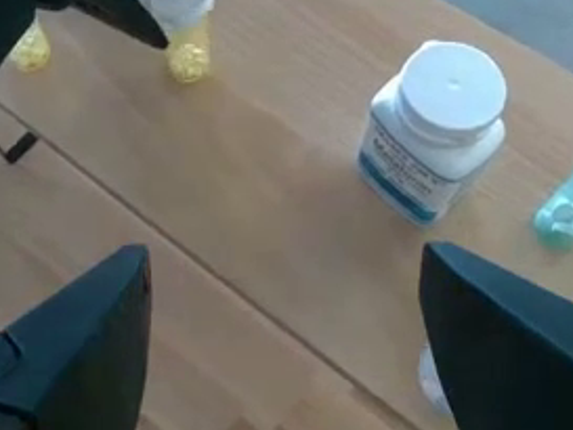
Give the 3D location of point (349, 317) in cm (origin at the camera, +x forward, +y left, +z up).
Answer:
(30.7, -2.7, -4.5)

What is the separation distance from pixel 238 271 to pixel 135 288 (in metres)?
0.225

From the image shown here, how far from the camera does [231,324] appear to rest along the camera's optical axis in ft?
1.487

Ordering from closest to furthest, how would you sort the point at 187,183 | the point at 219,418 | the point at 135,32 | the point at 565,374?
1. the point at 565,374
2. the point at 135,32
3. the point at 187,183
4. the point at 219,418

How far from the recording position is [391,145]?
0.284m

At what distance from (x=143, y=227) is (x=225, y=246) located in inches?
6.80

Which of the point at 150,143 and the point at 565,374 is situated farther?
the point at 150,143

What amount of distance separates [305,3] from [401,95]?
0.458 ft

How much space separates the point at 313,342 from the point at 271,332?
154 millimetres

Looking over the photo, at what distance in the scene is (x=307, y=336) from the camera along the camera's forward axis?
11.94 inches

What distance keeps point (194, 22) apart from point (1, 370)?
27.4 centimetres

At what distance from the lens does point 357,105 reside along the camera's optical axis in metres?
0.348

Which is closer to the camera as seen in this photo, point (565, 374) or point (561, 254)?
point (565, 374)

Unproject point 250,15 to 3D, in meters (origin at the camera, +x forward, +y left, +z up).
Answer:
(0.367, 0.020, 0.110)

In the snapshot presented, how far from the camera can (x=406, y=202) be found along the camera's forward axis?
0.312 metres

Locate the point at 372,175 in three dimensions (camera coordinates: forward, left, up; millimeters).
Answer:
(318, -39, 19)

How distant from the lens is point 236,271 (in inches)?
12.31

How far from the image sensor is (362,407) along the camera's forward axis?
1.444ft

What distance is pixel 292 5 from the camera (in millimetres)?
371

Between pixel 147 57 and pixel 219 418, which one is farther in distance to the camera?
pixel 219 418

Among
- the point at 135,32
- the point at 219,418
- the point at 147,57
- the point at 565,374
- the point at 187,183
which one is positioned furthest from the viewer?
the point at 219,418

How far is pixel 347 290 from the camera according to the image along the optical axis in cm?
31.2

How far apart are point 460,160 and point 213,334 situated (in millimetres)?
238
